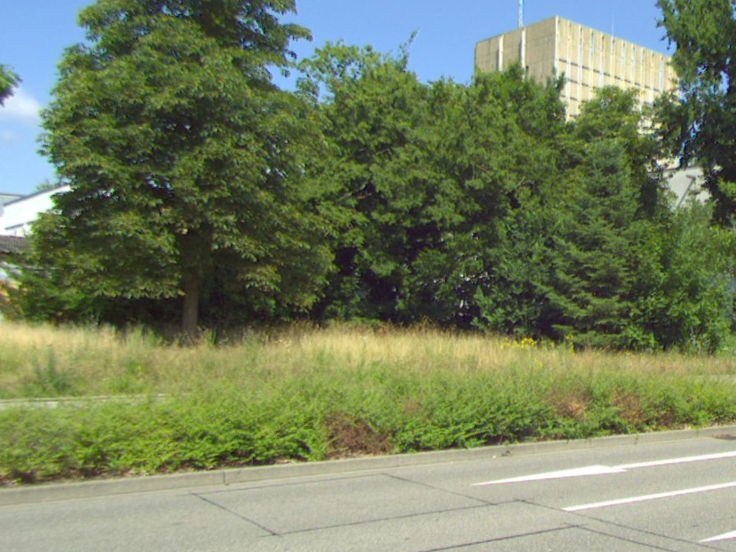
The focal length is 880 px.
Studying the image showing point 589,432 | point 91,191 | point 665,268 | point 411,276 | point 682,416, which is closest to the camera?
point 589,432

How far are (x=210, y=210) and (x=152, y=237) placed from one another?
4.70ft

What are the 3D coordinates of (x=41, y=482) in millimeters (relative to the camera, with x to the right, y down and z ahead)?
(-2986, 1872, 8823)

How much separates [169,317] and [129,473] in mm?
20094

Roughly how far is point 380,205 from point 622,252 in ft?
25.7

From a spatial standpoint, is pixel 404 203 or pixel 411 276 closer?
pixel 404 203

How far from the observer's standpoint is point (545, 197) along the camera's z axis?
31.1 m

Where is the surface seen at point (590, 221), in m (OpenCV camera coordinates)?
(6.77, -1.63, 26.26)

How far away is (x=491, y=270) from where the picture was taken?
31388 mm

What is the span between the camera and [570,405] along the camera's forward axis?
11738mm

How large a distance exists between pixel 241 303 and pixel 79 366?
1429 cm

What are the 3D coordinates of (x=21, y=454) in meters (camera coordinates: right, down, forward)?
(-3.11, 1.60, 8.72)

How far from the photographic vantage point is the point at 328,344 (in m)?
21.3

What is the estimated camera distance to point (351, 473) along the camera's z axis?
950 centimetres

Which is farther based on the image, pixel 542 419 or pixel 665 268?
pixel 665 268

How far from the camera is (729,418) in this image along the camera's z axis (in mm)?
13385

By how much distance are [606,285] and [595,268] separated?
614 millimetres

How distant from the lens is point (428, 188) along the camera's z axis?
31.2m

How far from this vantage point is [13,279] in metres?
28.4

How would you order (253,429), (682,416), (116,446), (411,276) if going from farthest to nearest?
(411,276) > (682,416) > (253,429) > (116,446)

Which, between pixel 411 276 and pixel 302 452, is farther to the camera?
pixel 411 276

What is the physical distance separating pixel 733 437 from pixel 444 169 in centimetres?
2072

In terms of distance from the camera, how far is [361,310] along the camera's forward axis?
3045cm
